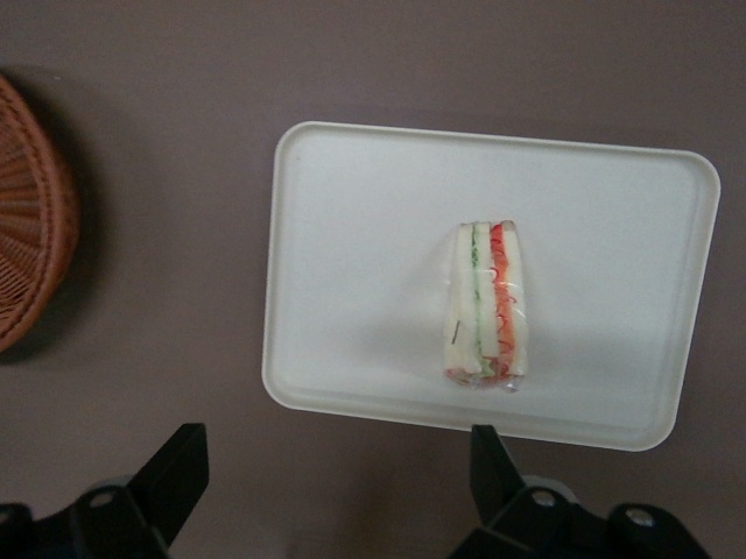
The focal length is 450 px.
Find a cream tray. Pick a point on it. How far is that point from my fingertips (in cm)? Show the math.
Where the fingertips would meet: pixel (342, 430), depth ≈ 16.3 cm
Cream tray: pixel (349, 232), depth ≈ 40.8 cm
Forward = object depth − fingertip depth = 40.8 − 16.3 = 24.5 cm
Right of the fingertips ≈ -1.2 cm
Down from the fingertips ≈ -10.0 cm
Distance = √(forward² + right² + down²) = √(24.5² + (-1.2)² + (-10.0)²) = 26.5 cm
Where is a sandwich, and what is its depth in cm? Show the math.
Location: (487, 310)
Edges: (486, 221), (486, 386)
Apparent size = 386 − 221 = 165 px
Real size ≈ 14.1 cm
Depth = focal length × real size ÷ apparent size = 450 × 14.1 ÷ 165 = 38.5 cm
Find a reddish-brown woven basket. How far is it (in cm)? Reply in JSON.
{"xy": [29, 232], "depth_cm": 42.3}
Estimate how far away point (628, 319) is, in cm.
39.2
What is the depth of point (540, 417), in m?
0.411
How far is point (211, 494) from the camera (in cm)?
45.8
